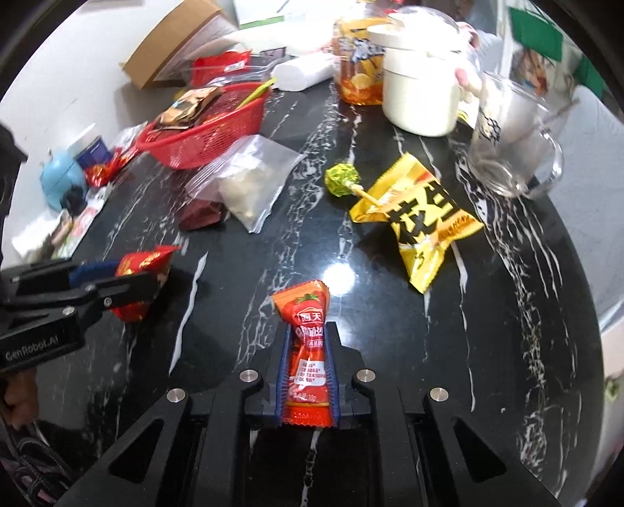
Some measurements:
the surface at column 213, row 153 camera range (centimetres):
21.9
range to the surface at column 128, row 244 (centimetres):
19.2
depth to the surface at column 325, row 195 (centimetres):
19.0
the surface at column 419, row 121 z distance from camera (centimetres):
21.5
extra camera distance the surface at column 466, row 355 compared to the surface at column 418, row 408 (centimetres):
4.9
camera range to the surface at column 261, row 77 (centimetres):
36.0
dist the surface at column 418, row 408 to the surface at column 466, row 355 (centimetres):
7.5
